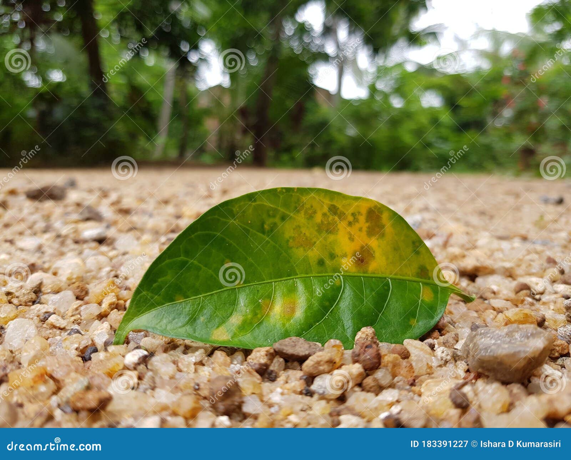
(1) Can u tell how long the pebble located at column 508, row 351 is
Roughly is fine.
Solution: 2 centimetres
